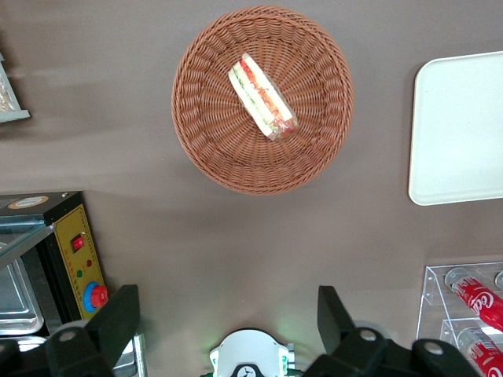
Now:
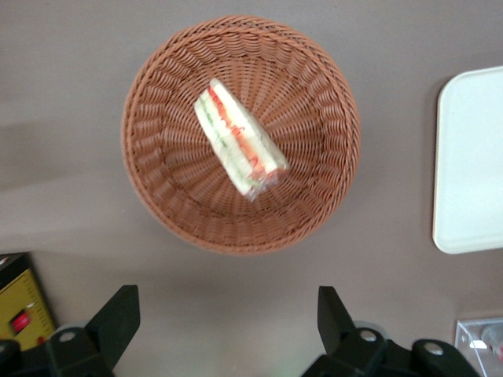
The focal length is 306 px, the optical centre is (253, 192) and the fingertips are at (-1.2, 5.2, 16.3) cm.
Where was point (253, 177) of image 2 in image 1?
[274, 124]
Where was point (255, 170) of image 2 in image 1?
[276, 118]
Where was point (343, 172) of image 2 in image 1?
[339, 131]
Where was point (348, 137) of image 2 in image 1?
[344, 102]
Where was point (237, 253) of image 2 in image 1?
[254, 193]
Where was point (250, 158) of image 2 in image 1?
[272, 110]
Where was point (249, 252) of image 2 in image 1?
[263, 192]
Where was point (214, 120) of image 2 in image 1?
[245, 84]
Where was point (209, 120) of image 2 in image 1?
[240, 84]
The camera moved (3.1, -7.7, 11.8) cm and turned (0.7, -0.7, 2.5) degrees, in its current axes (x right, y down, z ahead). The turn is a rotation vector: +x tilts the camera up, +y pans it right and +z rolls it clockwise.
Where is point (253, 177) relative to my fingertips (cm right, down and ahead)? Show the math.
Match in image 1: (274, 124)
Lens distortion: small
With the camera's turn undone = (274, 124) rotated by (-0.7, 0.7, -2.5) degrees = (275, 127)
Parallax in y = 127 − 177 = -50 px
Pixels from centre = 127 − 192 = -65 px
Depth = (focal length × move down − pixels from centre × move ahead) / parallax = (306 × (-7.7) − (-65) × 11.8) / (-50) = (-2356.2 − (-767)) / (-50) = -1589.2 / (-50) = 31.8 cm
Right of the camera = (x − centre x) × depth / focal length = (253 − 253) × 31.8 / 306 = 0.0 cm
Down from the camera = (y − centre y) × depth / focal length = (177 − 192) × 31.8 / 306 = -1.6 cm
Offset = (right, down, depth) − fingertips = (0.0, -1.6, 31.8) − (-1.2, 5.2, 16.3) = (1.2, -6.8, 15.5) cm
Would the fingertips close on that exact spot? no
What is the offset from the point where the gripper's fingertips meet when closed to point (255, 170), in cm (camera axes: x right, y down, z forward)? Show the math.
Match in image 1: (276, 118)
Lens distortion: small
With the camera's turn undone = (276, 118) rotated by (-0.7, 0.7, -2.5) degrees = (277, 121)
Parallax in y = 121 − 170 = -49 px
Pixels from centre = 121 − 192 = -71 px
Depth = (focal length × move down − pixels from centre × move ahead) / parallax = (306 × (-7.7) − (-71) × 11.8) / (-49) = (-2356.2 − (-837.8)) / (-49) = -1518.4 / (-49) = 31.0 cm
Right of the camera = (x − centre x) × depth / focal length = (255 − 253) × 31.0 / 306 = 0.2 cm
Down from the camera = (y − centre y) × depth / focal length = (170 − 192) × 31.0 / 306 = -2.2 cm
Offset = (right, down, depth) − fingertips = (0.2, -2.2, 31.0) − (-1.2, 5.2, 16.3) = (1.4, -7.4, 14.7) cm
Would the fingertips close on that exact spot? no
